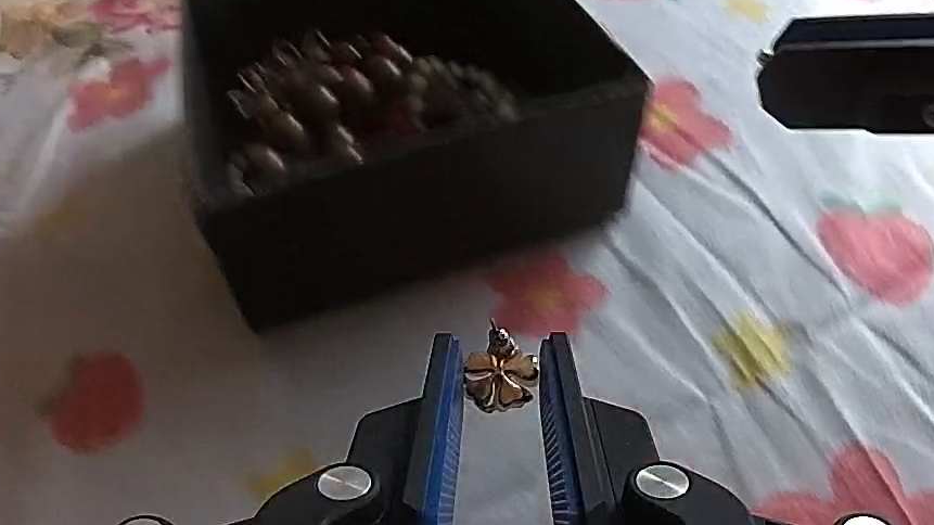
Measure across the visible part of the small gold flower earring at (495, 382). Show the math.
True size ≈ 1.4 cm
Edge pixels: (477, 407), (521, 349)
Size in the image = √((521 - 477)² + (407 - 349)²) = 73 px
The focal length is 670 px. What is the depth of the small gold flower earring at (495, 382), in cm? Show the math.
Distance from the camera = focal length · true size / size in the image = 670 · 1.4 / 73 = 12.8 cm
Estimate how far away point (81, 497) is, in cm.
14.4
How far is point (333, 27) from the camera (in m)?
0.26
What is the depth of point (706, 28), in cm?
30.9
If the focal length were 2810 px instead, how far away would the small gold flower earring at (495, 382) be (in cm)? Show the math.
Distance from the camera = focal length · true size / size in the image = 2810 · 1.4 / 73 = 53.9 cm
